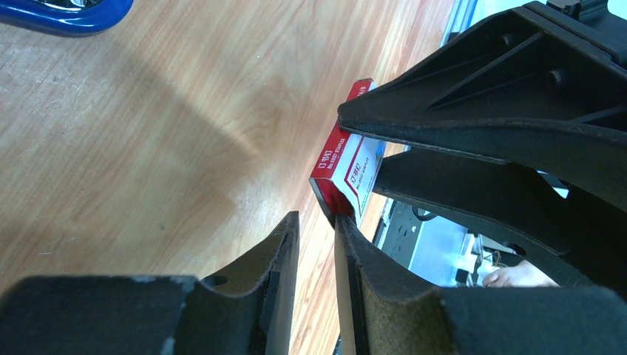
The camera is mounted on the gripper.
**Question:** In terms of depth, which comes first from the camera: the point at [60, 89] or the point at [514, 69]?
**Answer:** The point at [60, 89]

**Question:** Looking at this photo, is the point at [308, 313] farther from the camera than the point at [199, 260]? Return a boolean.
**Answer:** True

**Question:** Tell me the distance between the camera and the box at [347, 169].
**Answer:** 13 centimetres

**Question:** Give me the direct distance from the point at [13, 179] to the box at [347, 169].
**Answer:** 10 centimetres

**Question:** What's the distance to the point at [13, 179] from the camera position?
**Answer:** 8 centimetres

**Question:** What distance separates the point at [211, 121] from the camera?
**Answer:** 13 centimetres

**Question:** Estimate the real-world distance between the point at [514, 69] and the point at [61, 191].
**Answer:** 16 centimetres

